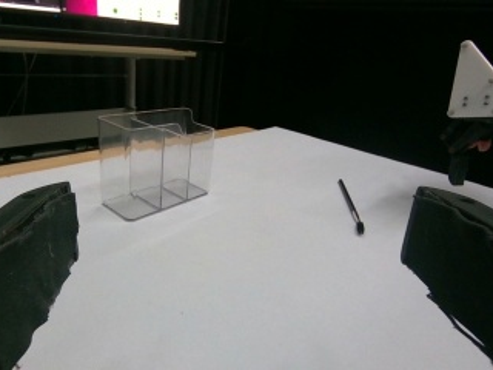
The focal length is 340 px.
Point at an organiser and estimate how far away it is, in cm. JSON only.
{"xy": [154, 161], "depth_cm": 35.3}
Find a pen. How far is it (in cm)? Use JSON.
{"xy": [350, 207], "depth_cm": 43.9}
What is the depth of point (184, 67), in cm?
259.7
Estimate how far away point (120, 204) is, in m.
0.36
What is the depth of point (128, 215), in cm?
35.7
